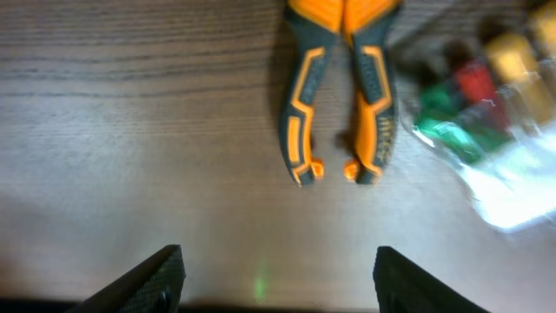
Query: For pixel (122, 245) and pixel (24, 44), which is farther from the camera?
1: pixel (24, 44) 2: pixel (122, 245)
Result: 2
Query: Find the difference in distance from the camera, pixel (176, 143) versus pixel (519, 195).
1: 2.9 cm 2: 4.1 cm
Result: 2
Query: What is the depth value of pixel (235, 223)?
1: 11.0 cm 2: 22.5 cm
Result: 2
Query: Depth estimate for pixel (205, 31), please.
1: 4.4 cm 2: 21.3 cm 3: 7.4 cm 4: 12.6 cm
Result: 4
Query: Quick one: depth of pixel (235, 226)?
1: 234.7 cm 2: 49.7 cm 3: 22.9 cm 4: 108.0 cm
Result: 3
